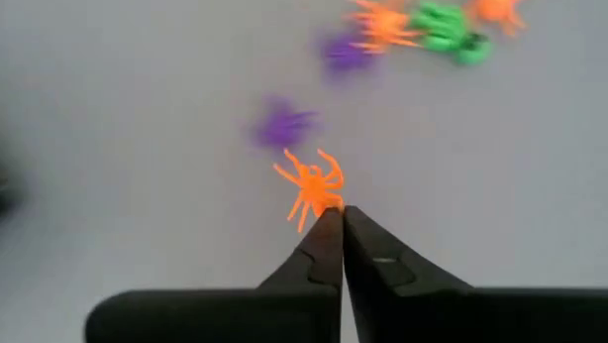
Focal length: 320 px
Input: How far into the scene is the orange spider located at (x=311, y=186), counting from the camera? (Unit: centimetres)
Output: 14.6 centimetres
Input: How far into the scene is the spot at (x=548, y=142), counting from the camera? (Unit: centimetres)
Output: 14.2 centimetres
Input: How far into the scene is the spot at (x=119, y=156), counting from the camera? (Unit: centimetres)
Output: 14.7 centimetres
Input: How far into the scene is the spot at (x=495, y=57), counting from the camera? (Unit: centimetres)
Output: 14.0 centimetres
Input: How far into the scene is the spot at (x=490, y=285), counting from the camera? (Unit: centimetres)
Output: 14.7 centimetres
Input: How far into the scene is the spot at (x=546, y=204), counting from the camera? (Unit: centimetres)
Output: 14.4 centimetres
